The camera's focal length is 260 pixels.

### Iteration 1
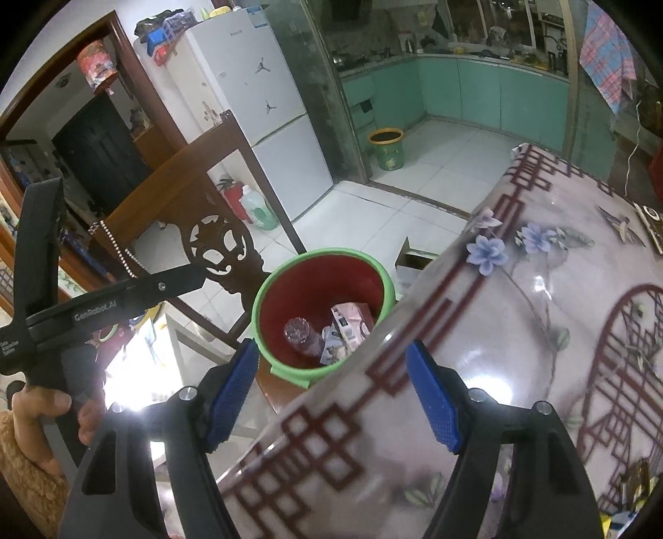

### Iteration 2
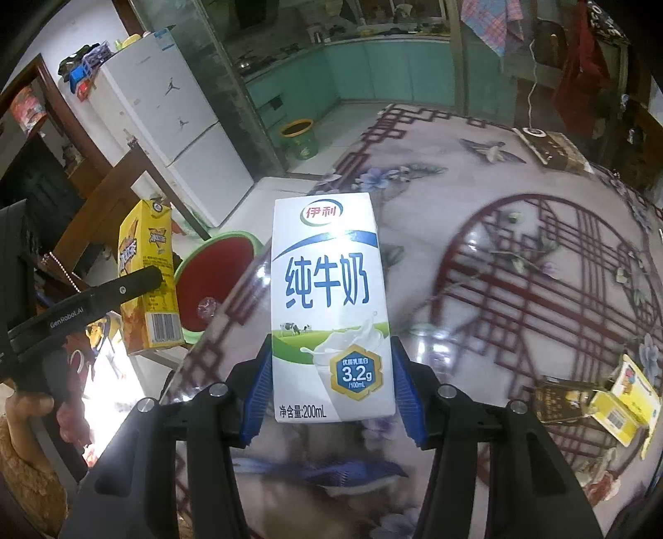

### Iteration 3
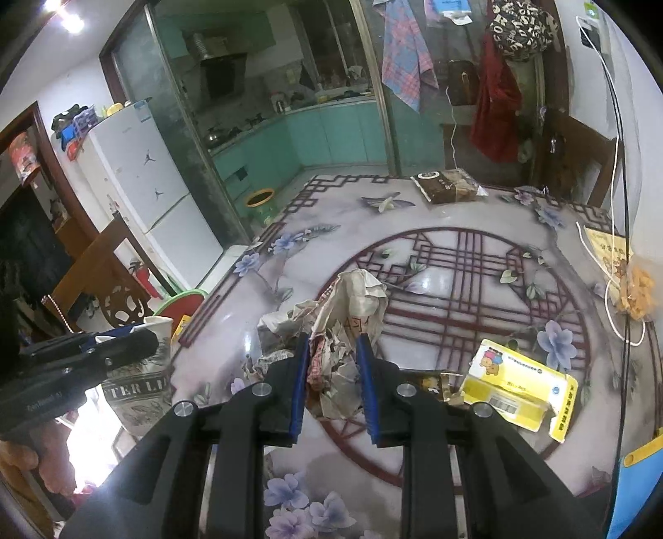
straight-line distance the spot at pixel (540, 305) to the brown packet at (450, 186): 0.309 meters
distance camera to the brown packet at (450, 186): 0.475 meters
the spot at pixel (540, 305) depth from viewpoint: 0.281 meters
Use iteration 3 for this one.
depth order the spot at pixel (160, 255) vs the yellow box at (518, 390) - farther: The spot at pixel (160, 255)
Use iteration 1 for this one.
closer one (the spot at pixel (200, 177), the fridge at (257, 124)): The spot at pixel (200, 177)
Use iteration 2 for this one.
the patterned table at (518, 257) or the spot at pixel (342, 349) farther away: The patterned table at (518, 257)
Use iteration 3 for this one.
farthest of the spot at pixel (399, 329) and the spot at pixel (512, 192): The spot at pixel (512, 192)
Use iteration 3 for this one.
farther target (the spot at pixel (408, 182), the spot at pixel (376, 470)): The spot at pixel (408, 182)
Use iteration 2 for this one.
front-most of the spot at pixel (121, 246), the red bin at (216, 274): The spot at pixel (121, 246)
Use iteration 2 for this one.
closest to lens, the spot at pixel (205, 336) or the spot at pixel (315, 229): The spot at pixel (315, 229)
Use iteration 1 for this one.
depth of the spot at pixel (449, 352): 0.233 meters
